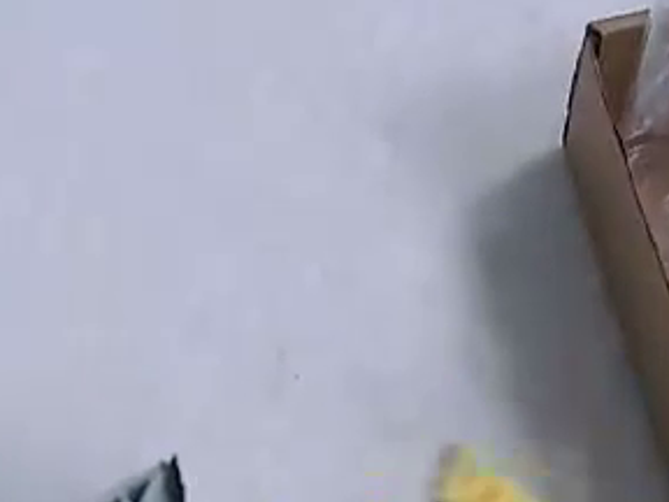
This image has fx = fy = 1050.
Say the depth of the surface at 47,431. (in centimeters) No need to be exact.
27cm.

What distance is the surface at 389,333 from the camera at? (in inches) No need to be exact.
11in.

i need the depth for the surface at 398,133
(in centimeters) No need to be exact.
31cm.

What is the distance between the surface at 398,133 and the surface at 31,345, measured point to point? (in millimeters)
122mm.

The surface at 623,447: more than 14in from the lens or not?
Nope.

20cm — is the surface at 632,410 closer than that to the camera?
Nope.

